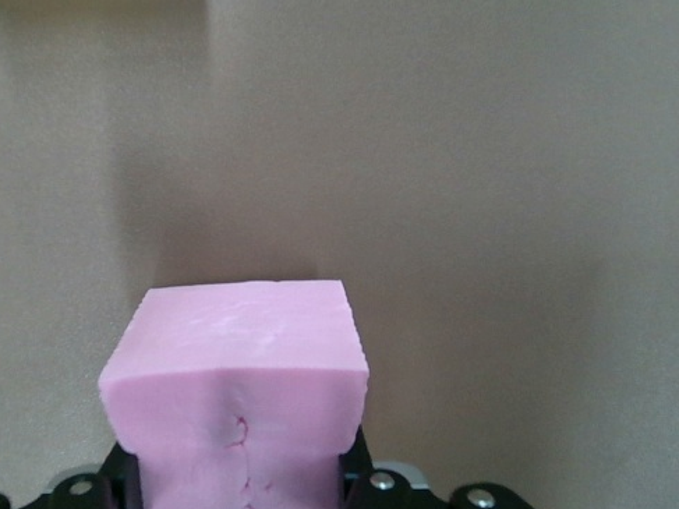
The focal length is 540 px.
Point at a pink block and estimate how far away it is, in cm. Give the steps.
Pixel: (232, 384)
Edge pixels: (112, 424), (357, 424)
Size in the image = 357 − 112 = 245 px
Physical size ≈ 5.4 cm
Distance from the camera = focal length × physical size ÷ size in the image = 540 × 5.4 ÷ 245 = 11.9 cm
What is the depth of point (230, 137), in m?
0.172
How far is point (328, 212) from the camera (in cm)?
17.9
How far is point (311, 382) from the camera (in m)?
0.115
